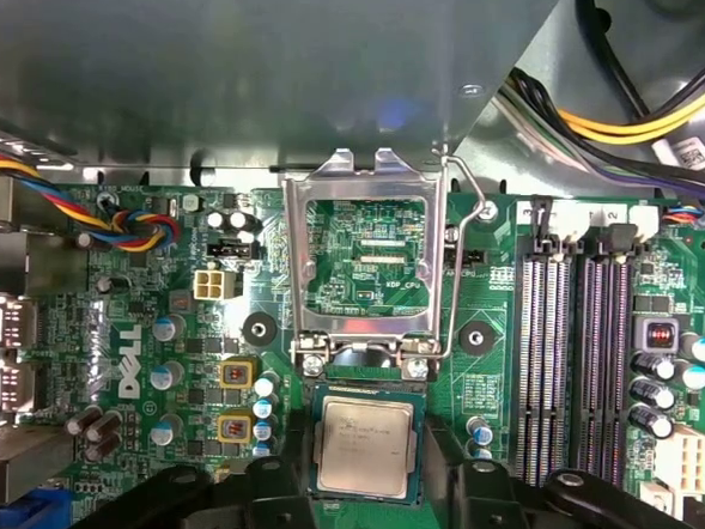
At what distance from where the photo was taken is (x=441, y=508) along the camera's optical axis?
0.394 feet

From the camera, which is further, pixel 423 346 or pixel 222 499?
pixel 423 346

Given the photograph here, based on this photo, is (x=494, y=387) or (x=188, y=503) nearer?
(x=188, y=503)

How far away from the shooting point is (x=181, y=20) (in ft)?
0.239

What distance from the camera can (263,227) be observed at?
0.542 ft

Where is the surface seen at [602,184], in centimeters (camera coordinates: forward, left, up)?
(17.0, -8.9, 2.8)

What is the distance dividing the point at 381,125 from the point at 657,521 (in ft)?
0.335

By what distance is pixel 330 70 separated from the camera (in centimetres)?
8.9

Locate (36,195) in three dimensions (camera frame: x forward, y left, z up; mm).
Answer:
(150, 101, 22)

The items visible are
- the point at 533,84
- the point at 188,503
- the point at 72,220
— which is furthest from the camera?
the point at 72,220

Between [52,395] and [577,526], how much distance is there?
17.0cm

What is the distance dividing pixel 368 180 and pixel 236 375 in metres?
0.079

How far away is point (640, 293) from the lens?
0.527 ft

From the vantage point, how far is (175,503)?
0.092m

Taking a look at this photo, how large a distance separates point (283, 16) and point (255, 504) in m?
0.086

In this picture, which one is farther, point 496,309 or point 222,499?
point 496,309

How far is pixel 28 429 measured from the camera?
0.523 feet

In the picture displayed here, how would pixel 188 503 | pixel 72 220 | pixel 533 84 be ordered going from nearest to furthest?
pixel 188 503
pixel 533 84
pixel 72 220

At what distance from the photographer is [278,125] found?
122 mm

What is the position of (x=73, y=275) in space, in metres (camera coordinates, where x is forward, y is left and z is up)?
(0.161, 0.096, -0.004)

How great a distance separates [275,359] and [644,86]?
16.4cm

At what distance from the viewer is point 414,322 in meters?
0.157

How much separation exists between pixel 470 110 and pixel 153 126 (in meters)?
0.082
